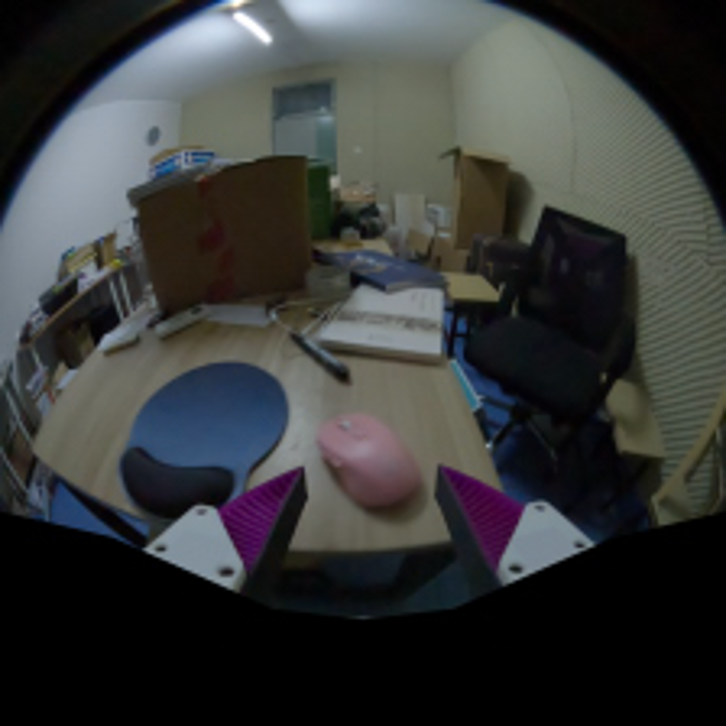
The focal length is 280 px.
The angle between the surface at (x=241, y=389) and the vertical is 89°.
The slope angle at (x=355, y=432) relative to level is 11°.
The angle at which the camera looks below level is 37°.
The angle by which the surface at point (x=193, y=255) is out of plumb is 0°.
